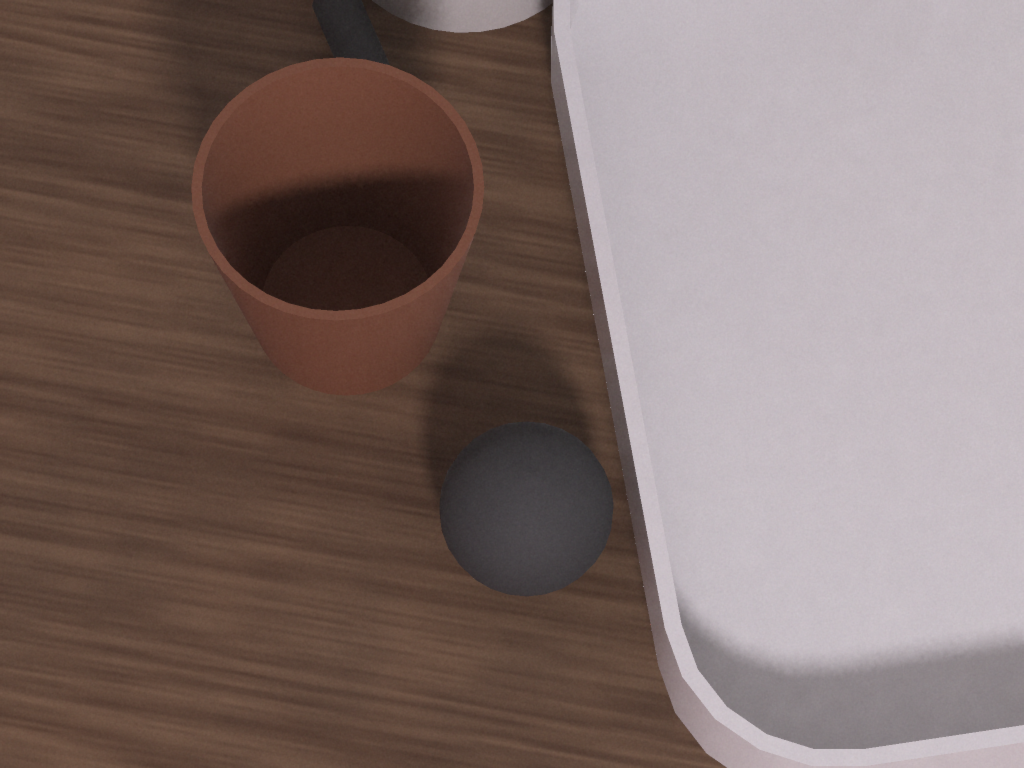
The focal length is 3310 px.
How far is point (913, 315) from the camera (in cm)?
104.2
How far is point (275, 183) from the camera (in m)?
1.02
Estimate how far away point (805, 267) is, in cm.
104.8
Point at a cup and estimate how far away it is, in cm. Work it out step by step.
Location: (340, 217)
Edges: (194, 169), (461, 268)
Size in pixels = √((461 - 194)² + (268 - 169)²) = 285 px
True size ≈ 8.4 cm
Distance = focal length × true size / size in pixels = 3310 × 8.4 / 285 = 97.6 cm
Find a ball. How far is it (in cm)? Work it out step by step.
Location: (526, 508)
Edges: (465, 570), (587, 447)
Size in pixels = √((587 - 465)² + (570 - 447)²) = 173 px
True size ≈ 5.1 cm
Distance = focal length × true size / size in pixels = 3310 × 5.1 / 173 = 97.6 cm
